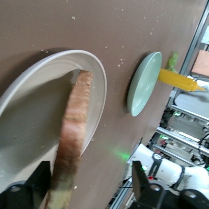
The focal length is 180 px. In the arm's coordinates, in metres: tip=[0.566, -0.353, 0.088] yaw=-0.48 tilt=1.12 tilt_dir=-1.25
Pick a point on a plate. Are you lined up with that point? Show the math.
Plate: pixel (23, 121)
Where the gripper would land if lowered vertically: (27, 125)
Gap right in the image ≈ -0.001 m
Gap up in the image ≈ 0.009 m
Image right, in the arm's axes = (cos(yaw), sin(yaw)) = (cos(-0.48), sin(-0.48)) = (0.887, -0.462)
Image up, in the arm's axes = (-sin(yaw), cos(yaw)) = (0.462, 0.887)
Move = gap right × image right + gap up × image up = -0.001 × (0.887, -0.462) + 0.009 × (0.462, 0.887) = (0.003, 0.008) m
Goal = tip + move = (0.566, -0.353) + (0.003, 0.008) = (0.569, -0.345) m
Distance to move = √(0.003² + 0.008²) = 0.009 m
Lined up (within 0.02 m)? 0.009 < 0.02, so yes
